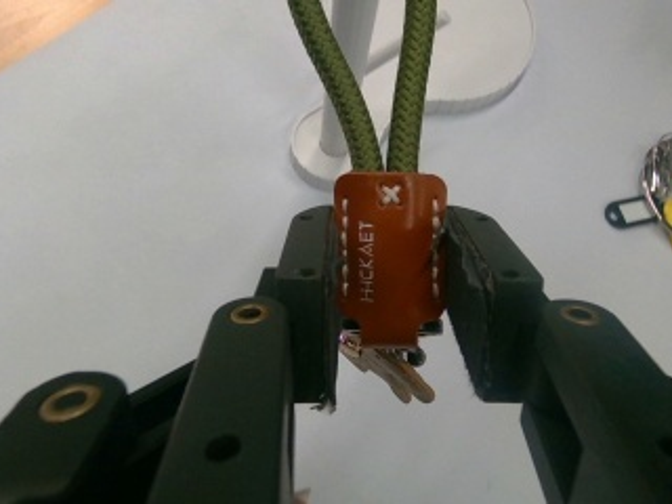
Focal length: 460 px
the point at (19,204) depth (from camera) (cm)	28.7
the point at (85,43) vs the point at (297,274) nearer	point at (297,274)
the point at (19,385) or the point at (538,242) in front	point at (19,385)
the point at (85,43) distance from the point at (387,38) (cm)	21.4
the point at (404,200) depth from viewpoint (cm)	9.6
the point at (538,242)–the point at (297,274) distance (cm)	27.0
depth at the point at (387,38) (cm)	33.8
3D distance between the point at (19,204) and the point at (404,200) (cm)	28.2
